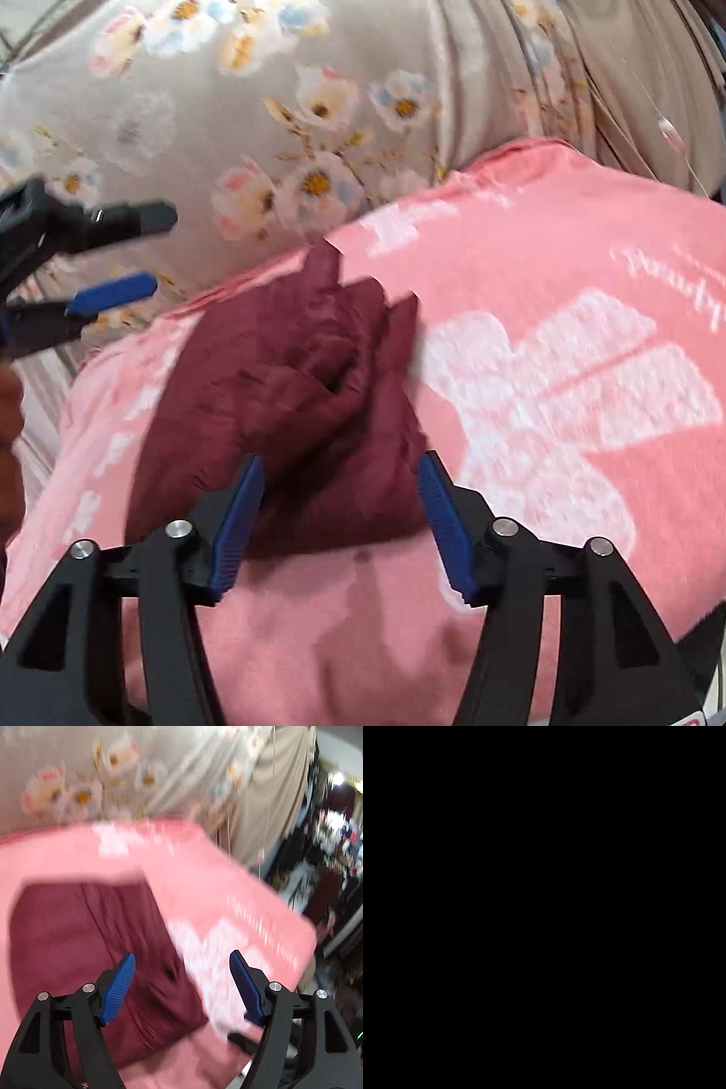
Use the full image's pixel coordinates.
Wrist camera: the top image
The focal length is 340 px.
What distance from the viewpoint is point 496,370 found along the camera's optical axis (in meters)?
0.255

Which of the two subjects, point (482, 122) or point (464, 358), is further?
point (482, 122)

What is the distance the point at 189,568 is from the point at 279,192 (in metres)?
0.831

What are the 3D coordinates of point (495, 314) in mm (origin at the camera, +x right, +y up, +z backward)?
(126, 47, -311)

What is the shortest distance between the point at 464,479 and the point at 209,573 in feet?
0.545

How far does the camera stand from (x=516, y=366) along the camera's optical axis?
247 millimetres

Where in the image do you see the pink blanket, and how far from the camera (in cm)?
[560,280], 30.3 cm

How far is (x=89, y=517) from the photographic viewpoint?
1.098ft

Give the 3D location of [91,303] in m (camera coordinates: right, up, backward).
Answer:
(-0.152, 0.035, -0.149)

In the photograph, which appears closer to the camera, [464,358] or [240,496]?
[240,496]

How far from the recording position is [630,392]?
174 millimetres

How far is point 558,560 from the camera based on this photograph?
0.064 m

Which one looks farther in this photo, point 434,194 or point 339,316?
point 434,194

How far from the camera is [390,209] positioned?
2.566 feet

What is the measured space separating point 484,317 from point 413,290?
0.136 meters

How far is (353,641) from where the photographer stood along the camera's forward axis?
5.28 inches

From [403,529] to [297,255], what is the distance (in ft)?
2.541

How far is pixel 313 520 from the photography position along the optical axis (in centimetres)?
17.7
